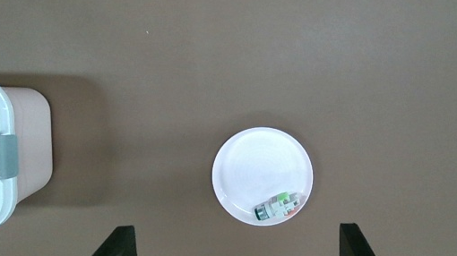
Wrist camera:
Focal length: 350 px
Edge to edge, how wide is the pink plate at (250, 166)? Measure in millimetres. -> Somewhere near 186 mm.
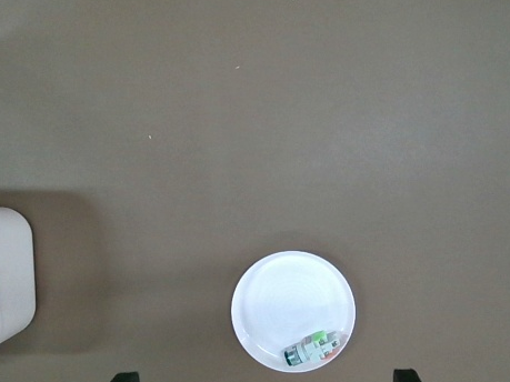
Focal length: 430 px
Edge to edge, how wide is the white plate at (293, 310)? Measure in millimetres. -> Somewhere near 186 mm.
